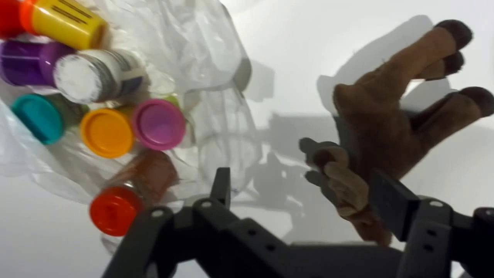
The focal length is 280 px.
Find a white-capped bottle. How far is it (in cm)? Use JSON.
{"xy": [79, 78], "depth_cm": 23.2}
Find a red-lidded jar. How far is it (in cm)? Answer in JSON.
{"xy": [116, 210], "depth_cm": 24.9}
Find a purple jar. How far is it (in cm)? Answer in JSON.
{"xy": [23, 63], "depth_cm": 27.7}
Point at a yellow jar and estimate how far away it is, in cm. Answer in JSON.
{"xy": [66, 23], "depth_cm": 25.9}
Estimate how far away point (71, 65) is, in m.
0.228
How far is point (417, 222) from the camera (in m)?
0.098
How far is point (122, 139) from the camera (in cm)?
28.4
